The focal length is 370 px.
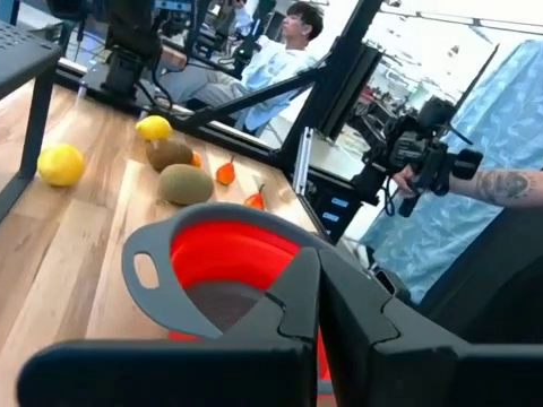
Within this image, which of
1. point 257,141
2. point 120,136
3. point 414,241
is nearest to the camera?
point 120,136

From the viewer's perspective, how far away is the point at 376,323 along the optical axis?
6.2 cm

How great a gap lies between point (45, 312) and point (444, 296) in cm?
338.6

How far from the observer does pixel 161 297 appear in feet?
0.74

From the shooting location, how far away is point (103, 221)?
420mm

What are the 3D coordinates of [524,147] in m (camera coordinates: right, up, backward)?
(1.874, 0.415, -2.650)

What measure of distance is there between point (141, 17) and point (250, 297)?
52.4cm

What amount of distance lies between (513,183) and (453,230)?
2882 millimetres

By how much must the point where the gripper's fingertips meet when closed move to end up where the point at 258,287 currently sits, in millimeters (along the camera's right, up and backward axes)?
(-27, -77, -312)

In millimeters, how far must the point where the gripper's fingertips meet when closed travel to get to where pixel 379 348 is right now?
55

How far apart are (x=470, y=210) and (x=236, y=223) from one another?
3.32m

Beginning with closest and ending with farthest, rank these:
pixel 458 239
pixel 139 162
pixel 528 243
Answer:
pixel 139 162, pixel 528 243, pixel 458 239

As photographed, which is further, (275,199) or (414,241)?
(414,241)

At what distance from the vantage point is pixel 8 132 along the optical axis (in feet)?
1.58

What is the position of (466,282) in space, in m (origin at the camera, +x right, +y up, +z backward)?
(1.595, -0.642, -2.934)

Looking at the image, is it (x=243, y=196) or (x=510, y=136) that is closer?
(x=243, y=196)

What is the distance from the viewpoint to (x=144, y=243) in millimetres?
280

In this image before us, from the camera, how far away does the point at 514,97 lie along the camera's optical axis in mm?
2734

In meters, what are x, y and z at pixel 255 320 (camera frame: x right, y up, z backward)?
(-0.003, -0.021, -0.065)

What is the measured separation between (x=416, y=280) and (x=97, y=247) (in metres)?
3.60

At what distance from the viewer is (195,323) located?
0.712 feet

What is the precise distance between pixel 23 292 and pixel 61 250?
0.07 m

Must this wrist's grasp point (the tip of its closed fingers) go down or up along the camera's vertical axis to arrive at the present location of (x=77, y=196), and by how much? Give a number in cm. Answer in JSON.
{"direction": "up", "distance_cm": 2.9}

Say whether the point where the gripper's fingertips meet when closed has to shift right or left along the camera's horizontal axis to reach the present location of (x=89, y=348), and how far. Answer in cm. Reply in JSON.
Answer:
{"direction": "left", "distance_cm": 3.0}

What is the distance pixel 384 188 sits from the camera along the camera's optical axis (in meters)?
1.12

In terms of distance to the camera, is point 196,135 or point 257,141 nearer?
point 196,135

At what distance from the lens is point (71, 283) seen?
1.012ft
